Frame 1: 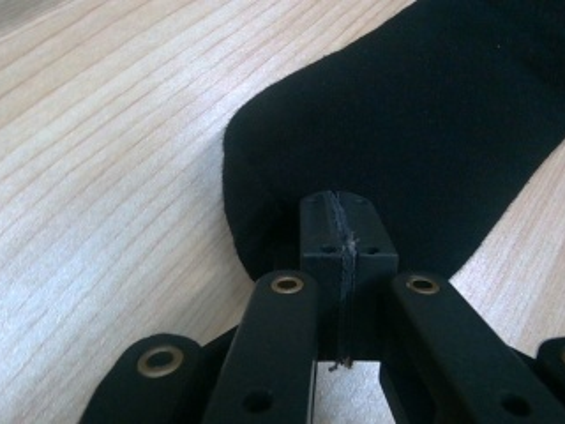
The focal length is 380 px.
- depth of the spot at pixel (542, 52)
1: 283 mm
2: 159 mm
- 2
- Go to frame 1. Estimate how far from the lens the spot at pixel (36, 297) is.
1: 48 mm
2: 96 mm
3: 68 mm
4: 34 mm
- 2
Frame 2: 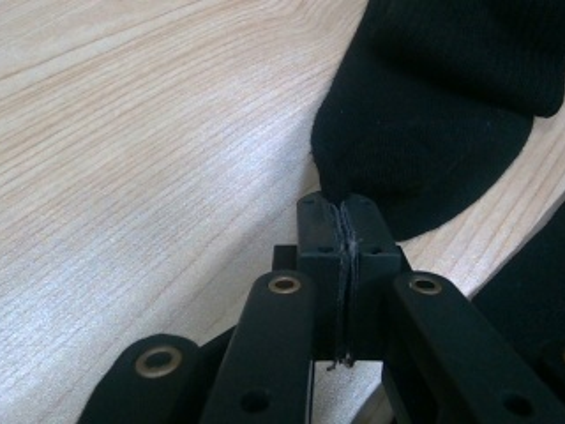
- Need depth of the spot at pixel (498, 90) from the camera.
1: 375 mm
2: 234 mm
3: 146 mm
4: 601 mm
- 3
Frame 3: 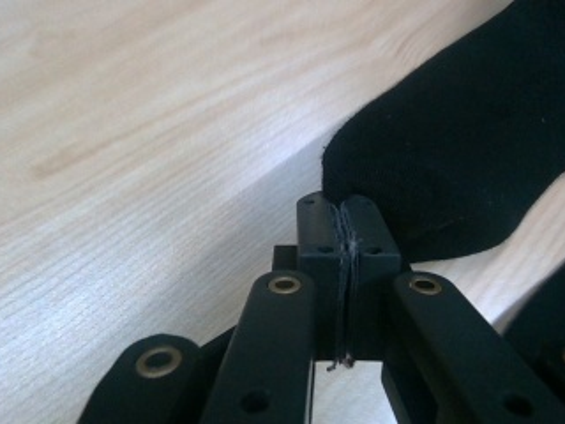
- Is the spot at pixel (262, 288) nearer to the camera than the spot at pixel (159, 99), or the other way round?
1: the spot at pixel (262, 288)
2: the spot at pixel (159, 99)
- 1
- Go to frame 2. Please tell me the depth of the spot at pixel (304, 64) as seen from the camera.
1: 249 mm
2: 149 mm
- 2
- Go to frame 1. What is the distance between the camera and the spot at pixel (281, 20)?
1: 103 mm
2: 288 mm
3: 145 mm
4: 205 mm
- 3
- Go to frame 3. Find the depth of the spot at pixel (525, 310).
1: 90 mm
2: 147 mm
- 2
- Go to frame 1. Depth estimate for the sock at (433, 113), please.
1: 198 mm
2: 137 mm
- 2
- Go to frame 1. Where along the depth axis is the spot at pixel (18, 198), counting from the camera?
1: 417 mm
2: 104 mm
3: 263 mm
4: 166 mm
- 2
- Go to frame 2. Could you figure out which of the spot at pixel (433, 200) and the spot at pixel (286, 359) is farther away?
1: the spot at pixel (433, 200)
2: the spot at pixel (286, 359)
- 1
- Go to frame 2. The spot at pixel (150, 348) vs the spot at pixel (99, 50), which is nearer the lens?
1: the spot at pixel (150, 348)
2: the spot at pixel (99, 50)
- 1
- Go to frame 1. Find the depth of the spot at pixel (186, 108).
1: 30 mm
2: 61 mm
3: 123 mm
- 3
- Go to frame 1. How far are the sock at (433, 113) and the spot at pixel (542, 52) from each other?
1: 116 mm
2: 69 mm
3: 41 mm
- 2
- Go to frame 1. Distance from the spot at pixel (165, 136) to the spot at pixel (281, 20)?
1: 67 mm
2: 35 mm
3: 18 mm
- 1
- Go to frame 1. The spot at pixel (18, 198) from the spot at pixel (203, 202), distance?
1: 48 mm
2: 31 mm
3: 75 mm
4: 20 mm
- 1
